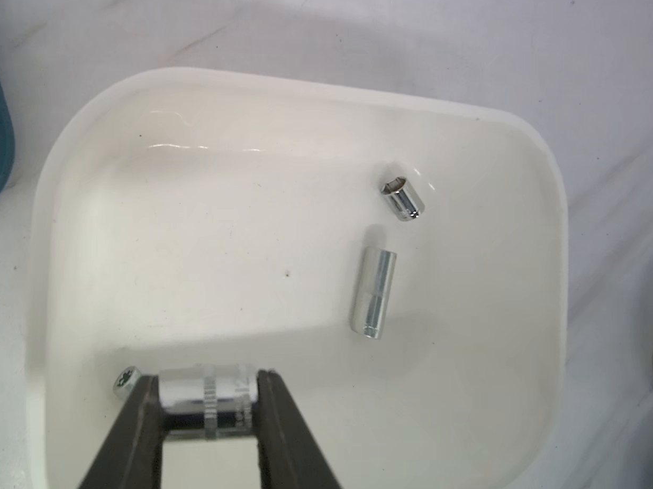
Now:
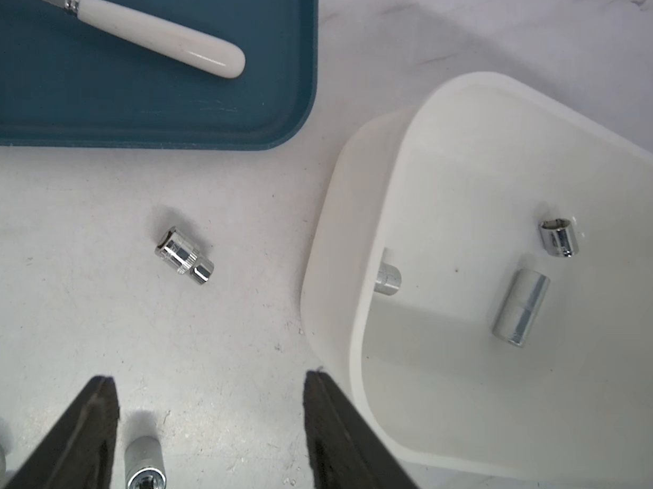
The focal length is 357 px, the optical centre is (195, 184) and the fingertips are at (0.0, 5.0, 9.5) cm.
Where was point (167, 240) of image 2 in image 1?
out of view
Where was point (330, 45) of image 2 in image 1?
[44, 65]
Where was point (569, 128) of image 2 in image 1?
[306, 99]
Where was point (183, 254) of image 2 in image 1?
out of view
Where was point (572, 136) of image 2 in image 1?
[319, 104]
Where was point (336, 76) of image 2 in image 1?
[65, 100]
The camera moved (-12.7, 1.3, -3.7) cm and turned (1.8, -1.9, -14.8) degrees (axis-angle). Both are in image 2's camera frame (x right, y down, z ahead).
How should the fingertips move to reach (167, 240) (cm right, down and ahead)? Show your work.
Match in image 1: out of view, so can't triangulate
Depth by eye ≈ 17.3 cm
Right of the camera ≈ -1.4 cm
Down from the camera ≈ 2.5 cm
From the fingertips = (right, down, depth) - fingertips = (-1.4, 2.5, 17.3) - (0.0, 5.0, 9.5) = (-1.4, -2.5, 7.8) cm
If I closed now, would that point be between the fingertips? no
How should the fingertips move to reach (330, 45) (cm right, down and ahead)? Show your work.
Match in image 1: (44, 65)
Lens distortion: small
With the camera's turn undone = (44, 65) rotated by (-1.8, 1.9, 14.8) degrees = (92, 46)
Disparity in x = 92 - 330 = -238 px
Pixels from centre = 92 - 195 = -103 px
Depth = (focal length × move right - pixels from centre × move ahead) / disparity = (357 × (-12.7) - (-103) × (-3.7)) / (-238) = (-4533.9 - 381.1) / (-238) = -4915 / (-238) = 20.7 cm
Right of the camera ≈ 7.8 cm
Down from the camera ≈ -7.5 cm
From the fingertips = (right, down, depth) - fingertips = (7.8, -7.5, 20.7) - (0.0, 5.0, 9.5) = (7.8, -12.5, 11.2) cm
If I closed now, would that point be between the fingertips? no
